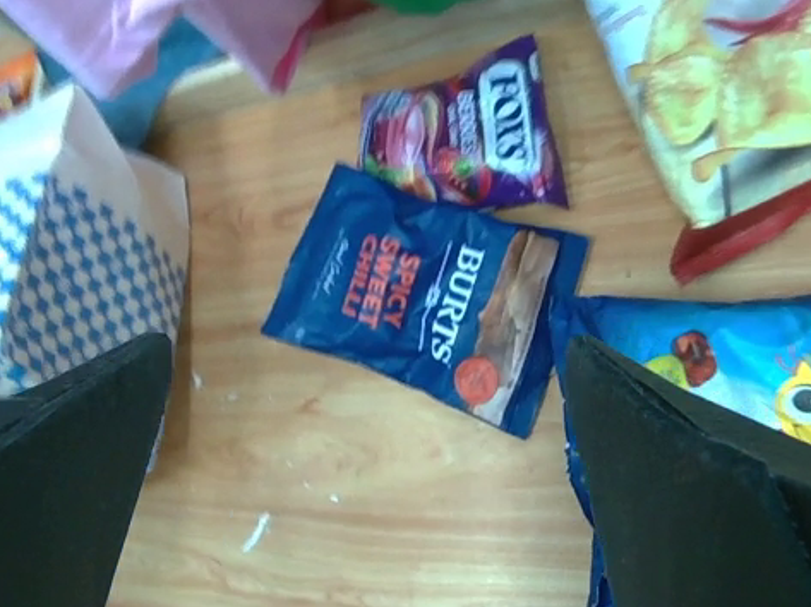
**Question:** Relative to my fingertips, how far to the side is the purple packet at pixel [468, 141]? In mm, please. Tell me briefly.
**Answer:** Close to 58 millimetres to the right.

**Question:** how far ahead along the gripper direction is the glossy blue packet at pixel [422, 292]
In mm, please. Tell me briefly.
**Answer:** About 195 millimetres.

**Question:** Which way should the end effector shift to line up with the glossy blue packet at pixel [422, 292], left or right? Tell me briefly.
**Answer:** Right, I think.

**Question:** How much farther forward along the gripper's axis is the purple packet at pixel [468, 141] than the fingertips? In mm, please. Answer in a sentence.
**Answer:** I'd say 280 millimetres.

